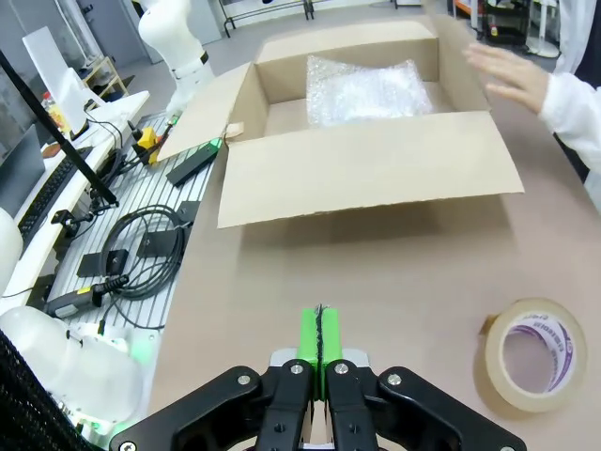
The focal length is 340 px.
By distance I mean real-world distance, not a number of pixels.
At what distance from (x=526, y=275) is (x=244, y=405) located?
1.196 ft

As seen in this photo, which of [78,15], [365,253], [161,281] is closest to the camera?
[365,253]

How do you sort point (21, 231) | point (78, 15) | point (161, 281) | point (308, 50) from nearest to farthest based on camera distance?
point (308, 50), point (161, 281), point (21, 231), point (78, 15)

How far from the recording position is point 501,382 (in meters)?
0.236

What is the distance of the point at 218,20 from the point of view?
11.558 feet

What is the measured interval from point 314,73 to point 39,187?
1.009 metres

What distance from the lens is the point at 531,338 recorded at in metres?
0.287

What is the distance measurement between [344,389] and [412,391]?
20mm

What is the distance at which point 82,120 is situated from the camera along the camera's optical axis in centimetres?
87.6

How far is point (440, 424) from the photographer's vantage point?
7.5 centimetres

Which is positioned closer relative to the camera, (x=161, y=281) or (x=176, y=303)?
(x=176, y=303)

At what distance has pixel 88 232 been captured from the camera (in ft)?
2.612

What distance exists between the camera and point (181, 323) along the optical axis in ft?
1.311

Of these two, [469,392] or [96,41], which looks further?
[96,41]

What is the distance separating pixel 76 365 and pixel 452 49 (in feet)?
2.464

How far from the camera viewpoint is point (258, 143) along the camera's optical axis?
0.418m

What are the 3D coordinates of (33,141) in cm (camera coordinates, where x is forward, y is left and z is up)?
(89.3, 94.0, 32.8)

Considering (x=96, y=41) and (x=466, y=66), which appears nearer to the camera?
(x=466, y=66)

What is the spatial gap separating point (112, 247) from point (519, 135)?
0.873 metres

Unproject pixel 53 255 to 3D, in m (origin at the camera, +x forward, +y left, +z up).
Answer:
(0.772, 0.695, -0.056)

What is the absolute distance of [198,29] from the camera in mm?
3546

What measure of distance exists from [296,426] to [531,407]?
26.0 cm

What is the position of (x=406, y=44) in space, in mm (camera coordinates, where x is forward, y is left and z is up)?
(532, -191, 347)
